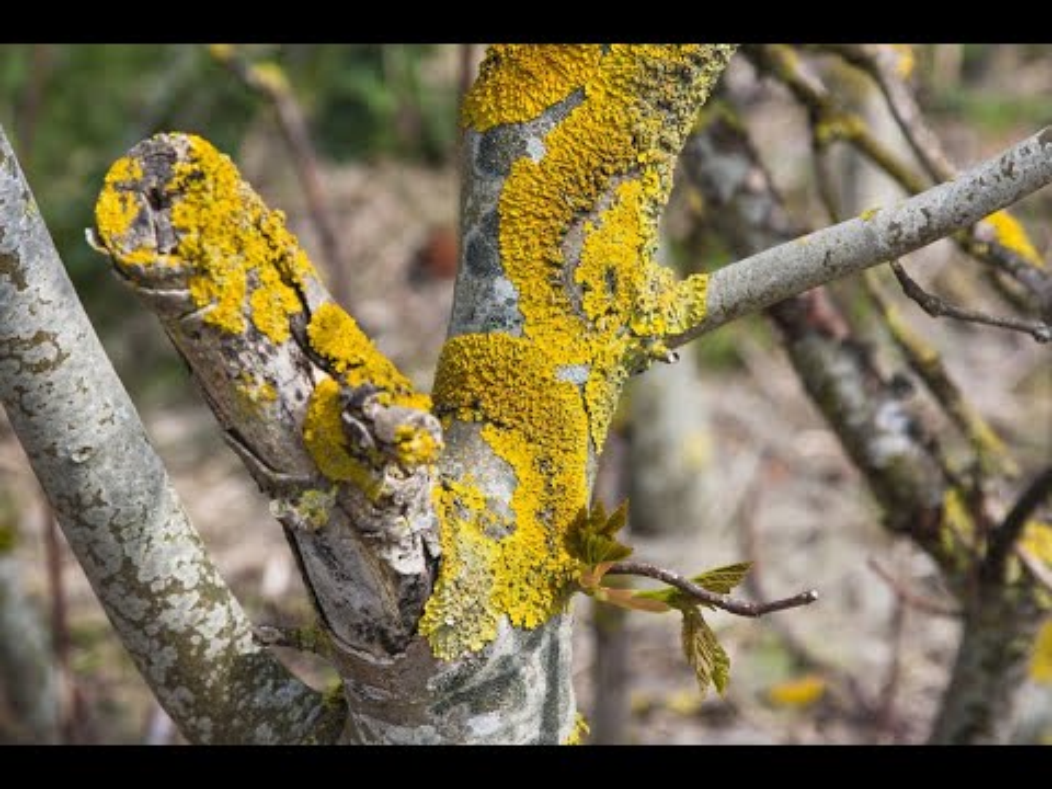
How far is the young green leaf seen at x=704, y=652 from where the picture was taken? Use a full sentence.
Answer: The camera's distance to the young green leaf seen at x=704, y=652 comes out to 25 inches.
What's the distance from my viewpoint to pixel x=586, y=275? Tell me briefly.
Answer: Pixel x=586, y=275 lies at roughly 25 inches from the camera.
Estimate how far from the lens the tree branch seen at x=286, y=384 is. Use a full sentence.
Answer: The camera's distance to the tree branch seen at x=286, y=384 comes out to 22 inches.
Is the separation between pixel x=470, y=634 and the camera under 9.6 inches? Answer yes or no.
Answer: No.
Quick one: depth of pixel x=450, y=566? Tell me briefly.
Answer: The camera sees pixel x=450, y=566 at a depth of 24 inches.
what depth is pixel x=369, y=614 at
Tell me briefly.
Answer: The z-distance from the camera to pixel x=369, y=614 is 23 inches.
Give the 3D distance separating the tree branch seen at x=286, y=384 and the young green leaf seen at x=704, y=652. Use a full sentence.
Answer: The tree branch seen at x=286, y=384 and the young green leaf seen at x=704, y=652 are 7 inches apart.
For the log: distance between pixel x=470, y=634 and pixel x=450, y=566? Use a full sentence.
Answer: Taking depth into account, pixel x=470, y=634 and pixel x=450, y=566 are 1 inch apart.
